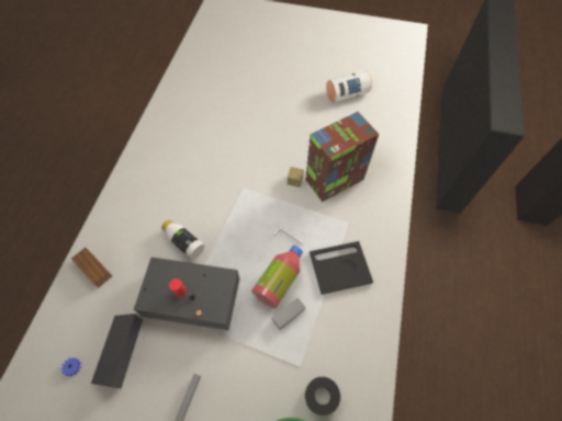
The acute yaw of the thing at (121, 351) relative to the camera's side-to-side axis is 82 deg.
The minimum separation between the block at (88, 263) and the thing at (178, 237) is 14.8 centimetres.
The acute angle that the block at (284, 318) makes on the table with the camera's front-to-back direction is 51 deg.
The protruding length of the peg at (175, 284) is 4.9 centimetres.
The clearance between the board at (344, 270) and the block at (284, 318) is 5.0 centimetres.
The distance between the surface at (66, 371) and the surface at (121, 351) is 13.0 centimetres.
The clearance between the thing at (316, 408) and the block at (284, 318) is 12.1 centimetres.
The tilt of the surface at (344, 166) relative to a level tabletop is 90 deg.
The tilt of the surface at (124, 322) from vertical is 50 deg.
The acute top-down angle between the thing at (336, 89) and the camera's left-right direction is 20 deg.
